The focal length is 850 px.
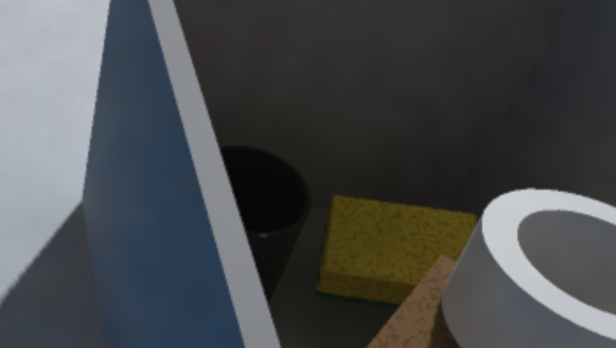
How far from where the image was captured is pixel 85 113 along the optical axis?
65.9 centimetres

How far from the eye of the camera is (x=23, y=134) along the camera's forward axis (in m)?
0.622

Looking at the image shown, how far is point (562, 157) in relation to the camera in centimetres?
58.2

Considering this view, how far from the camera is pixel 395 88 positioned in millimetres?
588

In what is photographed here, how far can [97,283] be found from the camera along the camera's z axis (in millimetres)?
530

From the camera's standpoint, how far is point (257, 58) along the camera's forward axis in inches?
20.99

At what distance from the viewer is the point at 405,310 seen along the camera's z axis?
17.25 inches

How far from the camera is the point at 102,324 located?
513mm

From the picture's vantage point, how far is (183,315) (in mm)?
338
